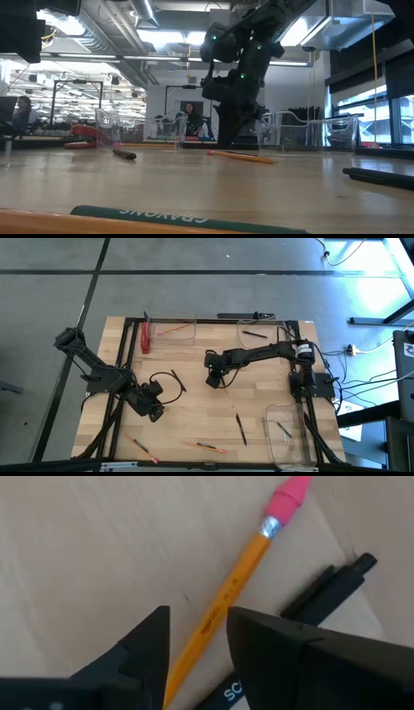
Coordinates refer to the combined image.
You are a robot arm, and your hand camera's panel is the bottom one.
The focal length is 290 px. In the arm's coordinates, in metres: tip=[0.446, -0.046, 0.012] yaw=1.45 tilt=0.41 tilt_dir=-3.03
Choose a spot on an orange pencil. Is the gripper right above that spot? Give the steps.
Orange pencil: pixel (231, 598)
Spot straight below the gripper: (200, 618)
Error right in the image ≈ 0.013 m
Error up in the image ≈ 0.009 m
Image right, in the arm's axes = (cos(yaw), sin(yaw)) = (cos(1.45), sin(1.45)) = (0.121, 0.993)
Image up, in the arm's axes = (-sin(yaw), cos(yaw)) = (-0.993, 0.121)
Move = error right · image right + error up · image up = 0.013 · (0.121, 0.993) + 0.009 · (-0.993, 0.121) = (-0.007, 0.014) m
Target = tip + move = (0.446, -0.046) + (-0.007, 0.014) = (0.439, -0.032) m
Length of the move = √((-0.007)² + 0.014²) = 0.016 m
Lined up (within 0.02 m)? 0.016 < 0.02, so yes
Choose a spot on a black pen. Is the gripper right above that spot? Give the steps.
Black pen: pixel (307, 607)
Spot straight below the gripper: (200, 618)
Error right in the image ≈ 0.043 m
Error up in the image ≈ 0.005 m
Image right, in the arm's axes = (cos(yaw), sin(yaw)) = (cos(1.45), sin(1.45)) = (0.121, 0.993)
Image up, in the arm's axes = (-sin(yaw), cos(yaw)) = (-0.993, 0.121)
Move = error right · image right + error up · image up = 0.043 · (0.121, 0.993) + 0.005 · (-0.993, 0.121) = (0.000, 0.043) m
Target = tip + move = (0.446, -0.046) + (0.000, 0.043) = (0.446, -0.003) m
Length of the move = √(0.000² + 0.043²) = 0.043 m
Lined up (within 0.02 m)? 0.043 ≥ 0.02, so no
